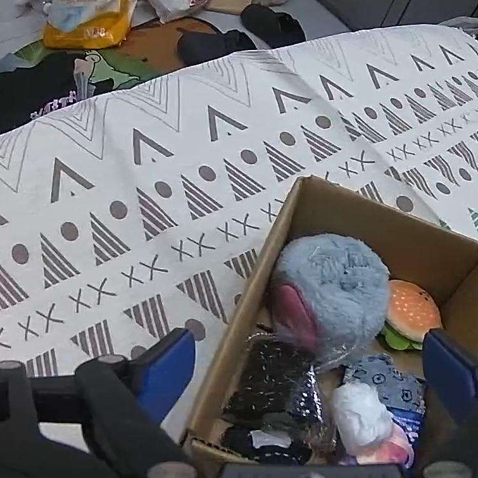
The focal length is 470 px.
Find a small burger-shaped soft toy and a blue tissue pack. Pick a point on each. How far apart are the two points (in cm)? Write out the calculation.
Small burger-shaped soft toy: at (411, 312), depth ≈ 34.2 cm
Blue tissue pack: at (395, 385), depth ≈ 32.2 cm
Difference in the image plane ≈ 5.2 cm
Depth difference = 34.2 − 32.2 = 2.0 cm
Total distance = √(difference in the image plane² + depth difference²) = √(5.2² + 2.0²) = 5.6 cm
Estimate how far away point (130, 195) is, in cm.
37.7
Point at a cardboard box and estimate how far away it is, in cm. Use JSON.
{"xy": [468, 249], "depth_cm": 32.9}
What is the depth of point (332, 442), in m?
0.261
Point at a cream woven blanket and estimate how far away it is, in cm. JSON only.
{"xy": [164, 182], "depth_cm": 39.5}
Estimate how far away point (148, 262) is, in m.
0.354
